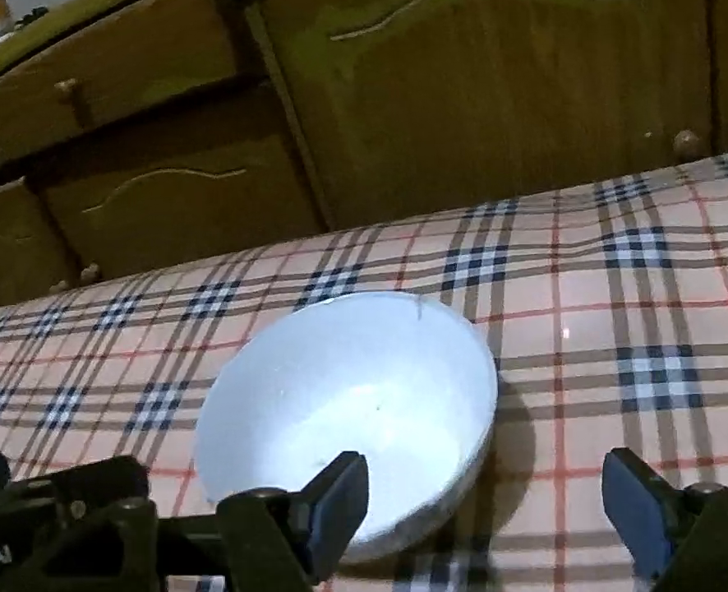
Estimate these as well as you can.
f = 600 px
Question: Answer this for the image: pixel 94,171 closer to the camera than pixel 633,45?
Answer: No.

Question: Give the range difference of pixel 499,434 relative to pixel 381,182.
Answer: -0.269 metres.

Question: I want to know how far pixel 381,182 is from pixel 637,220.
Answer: 0.248 metres.

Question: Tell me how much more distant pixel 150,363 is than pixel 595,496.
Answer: 0.179 metres.

